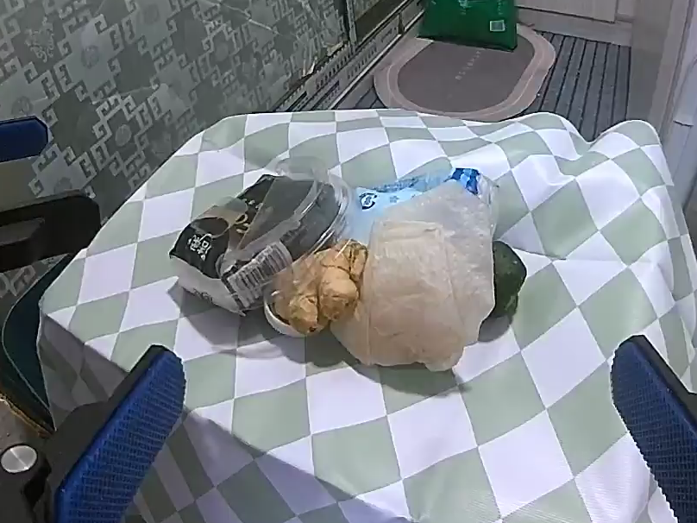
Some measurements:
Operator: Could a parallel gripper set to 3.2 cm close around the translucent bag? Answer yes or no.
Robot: No
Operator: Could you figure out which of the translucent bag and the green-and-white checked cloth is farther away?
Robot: My answer is the translucent bag.
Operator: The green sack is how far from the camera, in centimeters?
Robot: About 130.0 cm from the camera.
